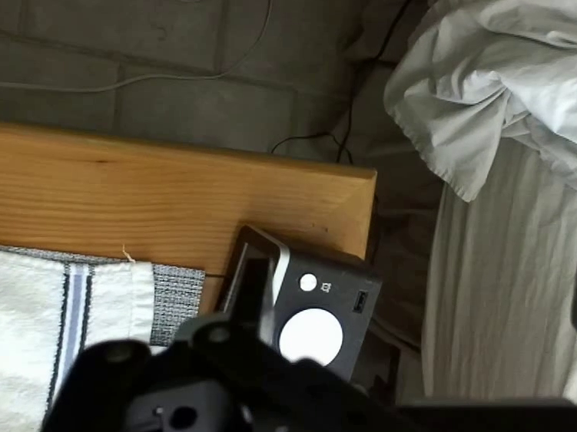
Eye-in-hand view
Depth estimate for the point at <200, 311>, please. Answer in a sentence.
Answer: It's about 395 millimeters away.
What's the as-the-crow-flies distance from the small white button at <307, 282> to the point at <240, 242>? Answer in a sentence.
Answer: They're about 64 millimeters apart.
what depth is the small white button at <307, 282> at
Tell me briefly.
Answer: About 337 millimeters from the camera.
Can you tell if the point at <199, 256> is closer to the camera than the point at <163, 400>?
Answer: No
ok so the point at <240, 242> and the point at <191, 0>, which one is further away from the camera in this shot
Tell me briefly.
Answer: The point at <191, 0>, I'd say.
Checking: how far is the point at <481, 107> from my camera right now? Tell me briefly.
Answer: About 563 millimeters from the camera.
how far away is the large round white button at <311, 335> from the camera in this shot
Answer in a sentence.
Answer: It's about 346 millimeters away.
